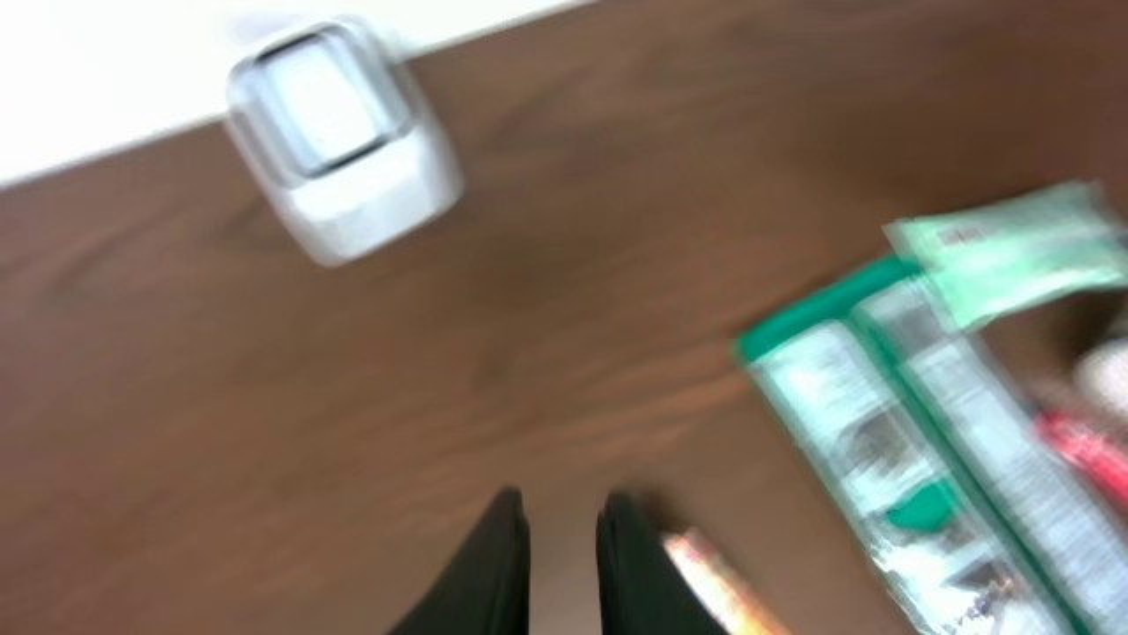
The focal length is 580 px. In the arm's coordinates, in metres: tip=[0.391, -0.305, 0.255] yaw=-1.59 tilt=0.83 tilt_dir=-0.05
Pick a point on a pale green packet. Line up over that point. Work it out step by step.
Pale green packet: pixel (1024, 249)
Where the gripper would land: (550, 534)
Error right in the picture ≈ 0.309 m
Error up in the picture ≈ 0.175 m
Picture right, in the arm's axes = (cos(yaw), sin(yaw)) = (cos(-1.59), sin(-1.59)) = (-0.019, -1.000)
Picture up, in the arm's axes = (-sin(yaw), cos(yaw)) = (1.000, -0.019)
Move = error right × picture right + error up × picture up = 0.309 × (-0.019, -1.000) + 0.175 × (1.000, -0.019) = (0.169, -0.312) m
Target = tip + move = (0.391, -0.305) + (0.169, -0.312) = (0.560, -0.617) m
Distance to move = √(0.169² + (-0.312)²) = 0.355 m
Lined up to begin with (within 0.02 m)? 0.355 ≥ 0.02, so no
